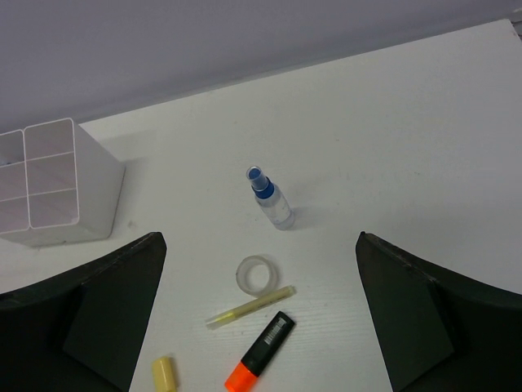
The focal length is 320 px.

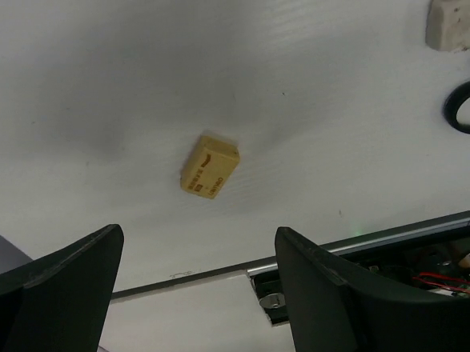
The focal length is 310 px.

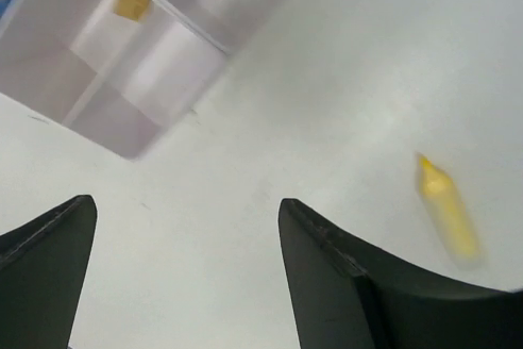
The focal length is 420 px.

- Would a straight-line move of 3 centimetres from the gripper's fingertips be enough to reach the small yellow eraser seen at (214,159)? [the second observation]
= No
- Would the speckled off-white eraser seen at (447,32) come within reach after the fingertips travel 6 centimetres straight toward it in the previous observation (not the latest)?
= No
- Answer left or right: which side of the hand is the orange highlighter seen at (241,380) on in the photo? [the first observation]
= left
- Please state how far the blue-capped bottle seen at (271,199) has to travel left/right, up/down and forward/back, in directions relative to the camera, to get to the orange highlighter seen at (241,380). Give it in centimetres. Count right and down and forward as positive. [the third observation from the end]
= (-3.3, 20.3, -0.9)
